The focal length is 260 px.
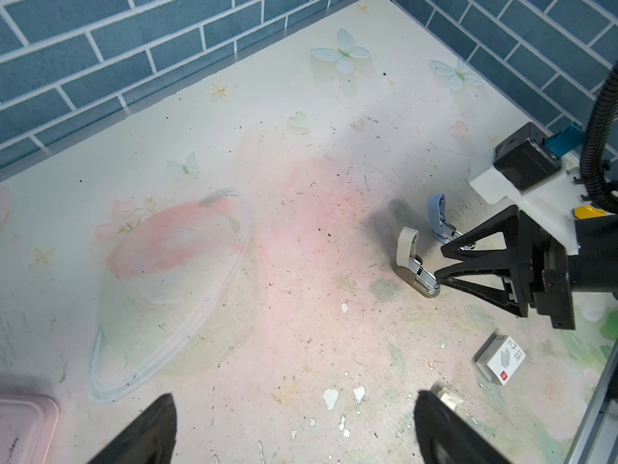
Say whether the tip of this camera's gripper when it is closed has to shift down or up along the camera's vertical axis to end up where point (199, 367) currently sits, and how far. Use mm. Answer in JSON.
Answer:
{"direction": "down", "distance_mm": 85}

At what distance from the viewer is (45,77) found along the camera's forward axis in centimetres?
31.5

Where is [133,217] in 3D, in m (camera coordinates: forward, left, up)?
(0.327, 0.229, 0.017)

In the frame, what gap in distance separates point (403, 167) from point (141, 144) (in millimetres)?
402

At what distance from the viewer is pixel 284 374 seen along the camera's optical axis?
0.291 m

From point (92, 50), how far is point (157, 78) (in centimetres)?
9.3

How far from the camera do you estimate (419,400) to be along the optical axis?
89 mm

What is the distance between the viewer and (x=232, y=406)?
0.881 ft

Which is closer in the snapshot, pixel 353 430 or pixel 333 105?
pixel 353 430

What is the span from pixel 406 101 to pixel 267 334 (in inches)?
17.91

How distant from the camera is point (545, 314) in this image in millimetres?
220

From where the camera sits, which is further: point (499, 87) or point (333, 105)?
point (499, 87)

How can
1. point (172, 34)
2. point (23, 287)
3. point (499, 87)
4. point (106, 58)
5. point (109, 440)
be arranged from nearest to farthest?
point (109, 440) → point (23, 287) → point (106, 58) → point (172, 34) → point (499, 87)

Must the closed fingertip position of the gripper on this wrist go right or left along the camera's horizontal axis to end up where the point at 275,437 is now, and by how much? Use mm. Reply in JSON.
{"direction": "left", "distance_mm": 30}

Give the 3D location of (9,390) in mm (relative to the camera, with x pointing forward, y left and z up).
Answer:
(235, 306, -149)

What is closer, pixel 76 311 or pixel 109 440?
pixel 109 440

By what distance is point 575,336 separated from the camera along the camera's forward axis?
388 mm

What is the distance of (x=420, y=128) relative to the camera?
1.600ft

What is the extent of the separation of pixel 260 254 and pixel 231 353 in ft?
0.387

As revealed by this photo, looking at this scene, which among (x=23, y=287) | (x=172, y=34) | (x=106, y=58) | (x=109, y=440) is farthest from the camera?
(x=172, y=34)

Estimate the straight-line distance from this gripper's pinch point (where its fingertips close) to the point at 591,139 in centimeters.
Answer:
22.7

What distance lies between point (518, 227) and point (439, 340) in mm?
169

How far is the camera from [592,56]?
0.511 m

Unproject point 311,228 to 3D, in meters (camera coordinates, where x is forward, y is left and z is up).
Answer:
(0.370, -0.002, 0.002)

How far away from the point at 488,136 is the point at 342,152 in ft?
0.958

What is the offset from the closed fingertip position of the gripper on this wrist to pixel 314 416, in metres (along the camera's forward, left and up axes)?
(0.191, -0.012, -0.136)

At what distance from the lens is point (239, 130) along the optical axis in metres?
0.413
